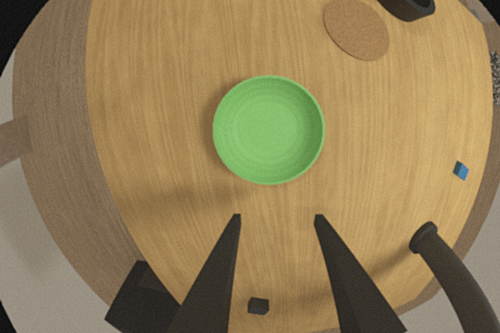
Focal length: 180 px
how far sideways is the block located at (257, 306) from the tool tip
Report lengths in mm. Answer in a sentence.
The TCP must translate sideways to align with the block located at (257, 306), by 28 mm left.
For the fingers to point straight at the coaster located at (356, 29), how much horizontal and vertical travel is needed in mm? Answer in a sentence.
For the TCP to aim directly at the coaster, the required in-plane correction is 106 mm right and 217 mm up.
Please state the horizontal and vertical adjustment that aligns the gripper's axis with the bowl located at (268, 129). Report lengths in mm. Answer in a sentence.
Aligning the claw with the bowl in the tool frame takes 8 mm left and 67 mm up.
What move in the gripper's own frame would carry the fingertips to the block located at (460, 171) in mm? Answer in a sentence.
Relative to the jaws and in their own frame, the block located at (460, 171) is 405 mm right, 36 mm up and 72 mm forward.
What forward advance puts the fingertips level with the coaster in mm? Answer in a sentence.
Ignoring sideways offset, the coaster is ahead of the fingertips along the gripper's pointing direction by 92 mm.
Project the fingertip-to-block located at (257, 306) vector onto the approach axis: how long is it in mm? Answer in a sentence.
Only counting the approach direction, the block located at (257, 306) is forward of the fingertip plane by 46 mm.
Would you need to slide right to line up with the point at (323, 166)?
yep
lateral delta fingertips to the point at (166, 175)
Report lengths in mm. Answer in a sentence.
The left/right gap between the gripper fingers and the point at (166, 175) measures 158 mm left.
